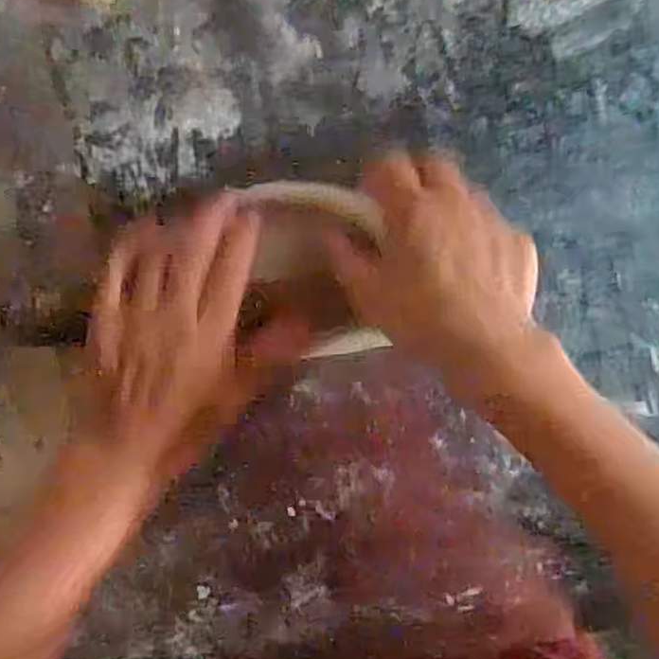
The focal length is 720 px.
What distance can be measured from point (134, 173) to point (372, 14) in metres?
0.164

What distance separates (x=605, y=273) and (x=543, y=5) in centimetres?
15.8

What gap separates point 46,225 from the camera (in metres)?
0.417

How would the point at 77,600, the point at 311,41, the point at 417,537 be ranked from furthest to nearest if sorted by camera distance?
the point at 417,537 > the point at 311,41 > the point at 77,600

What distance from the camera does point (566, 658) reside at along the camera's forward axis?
53.2 cm

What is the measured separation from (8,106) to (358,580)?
359mm

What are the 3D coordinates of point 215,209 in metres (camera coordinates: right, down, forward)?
(-0.064, -0.067, 0.395)

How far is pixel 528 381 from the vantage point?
1.069 feet

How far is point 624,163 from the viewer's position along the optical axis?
1.388 ft

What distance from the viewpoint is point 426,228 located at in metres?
0.352

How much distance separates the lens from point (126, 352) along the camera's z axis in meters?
0.380

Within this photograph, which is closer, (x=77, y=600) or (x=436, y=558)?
(x=77, y=600)

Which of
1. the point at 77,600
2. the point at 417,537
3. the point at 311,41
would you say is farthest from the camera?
the point at 417,537

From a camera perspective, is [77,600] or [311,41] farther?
[311,41]

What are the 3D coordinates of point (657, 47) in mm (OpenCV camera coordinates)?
(184, -159, 408)

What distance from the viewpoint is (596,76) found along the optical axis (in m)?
0.410

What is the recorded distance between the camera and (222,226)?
387 millimetres

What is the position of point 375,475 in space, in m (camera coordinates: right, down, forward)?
(0.027, 0.089, 0.445)

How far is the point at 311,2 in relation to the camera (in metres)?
0.400

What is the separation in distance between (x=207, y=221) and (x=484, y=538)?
0.831 feet

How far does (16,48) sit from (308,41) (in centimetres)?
16.9

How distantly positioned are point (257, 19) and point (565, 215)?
212 millimetres

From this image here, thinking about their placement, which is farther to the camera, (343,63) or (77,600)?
(343,63)
